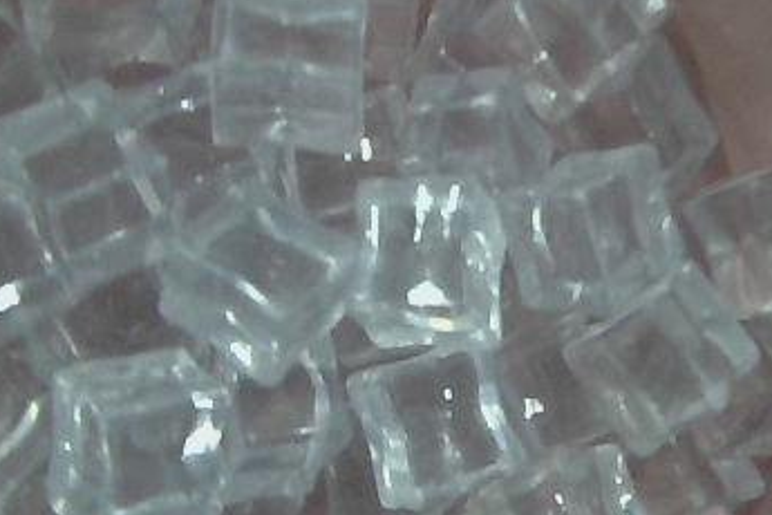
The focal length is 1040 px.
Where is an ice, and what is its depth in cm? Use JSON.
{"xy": [410, 276], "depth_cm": 18.4}
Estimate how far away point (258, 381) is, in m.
0.183
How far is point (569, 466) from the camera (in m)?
0.192
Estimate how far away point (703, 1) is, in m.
0.189
